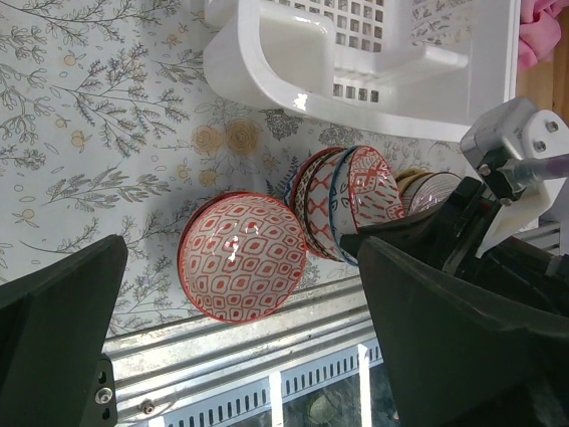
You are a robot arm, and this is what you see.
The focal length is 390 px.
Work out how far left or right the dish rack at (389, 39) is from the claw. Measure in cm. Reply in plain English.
The arm's lateral step to align the jaws with the dish rack at (389, 39) is 18.2 cm right.
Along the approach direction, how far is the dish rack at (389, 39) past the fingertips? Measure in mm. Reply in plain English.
Looking down the gripper's axis, the fingertips are behind the dish rack at (389, 39) by 383 mm.
